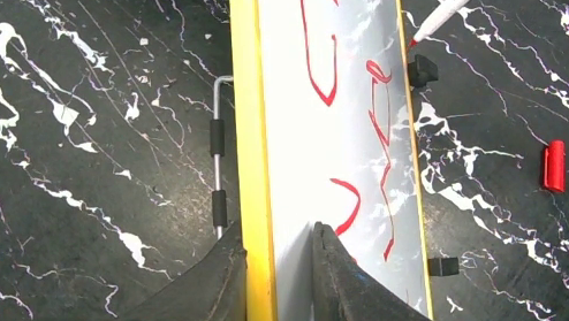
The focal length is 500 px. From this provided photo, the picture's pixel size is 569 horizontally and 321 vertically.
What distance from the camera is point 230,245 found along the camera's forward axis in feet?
0.394

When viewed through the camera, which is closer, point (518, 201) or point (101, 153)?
point (101, 153)

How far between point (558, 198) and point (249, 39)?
1.211 ft

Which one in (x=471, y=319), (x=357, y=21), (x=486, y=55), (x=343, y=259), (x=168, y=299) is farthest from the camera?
(x=486, y=55)

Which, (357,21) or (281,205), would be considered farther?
(357,21)

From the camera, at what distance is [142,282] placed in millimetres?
353

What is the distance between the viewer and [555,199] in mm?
405

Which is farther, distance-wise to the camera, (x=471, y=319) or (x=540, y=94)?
(x=540, y=94)

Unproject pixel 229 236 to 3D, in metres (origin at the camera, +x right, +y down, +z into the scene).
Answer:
(-0.014, 0.020, 0.128)

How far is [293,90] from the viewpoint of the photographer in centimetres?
14.4

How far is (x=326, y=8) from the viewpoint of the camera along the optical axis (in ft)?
0.621

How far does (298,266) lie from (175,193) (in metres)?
0.251

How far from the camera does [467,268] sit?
0.386 meters

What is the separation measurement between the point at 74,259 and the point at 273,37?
280 millimetres

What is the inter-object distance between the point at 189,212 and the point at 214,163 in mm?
40

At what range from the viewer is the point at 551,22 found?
1.422 feet

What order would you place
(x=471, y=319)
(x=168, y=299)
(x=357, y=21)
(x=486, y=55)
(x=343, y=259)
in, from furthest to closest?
1. (x=486, y=55)
2. (x=471, y=319)
3. (x=357, y=21)
4. (x=343, y=259)
5. (x=168, y=299)

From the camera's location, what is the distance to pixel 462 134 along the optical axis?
15.91 inches

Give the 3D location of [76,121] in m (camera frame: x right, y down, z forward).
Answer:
(-0.153, -0.029, 0.367)

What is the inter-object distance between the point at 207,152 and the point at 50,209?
119mm

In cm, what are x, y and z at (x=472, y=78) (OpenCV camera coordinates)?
(15.7, -6.8, 41.4)

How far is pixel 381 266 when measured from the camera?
0.226 m

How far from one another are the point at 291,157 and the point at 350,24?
0.366ft
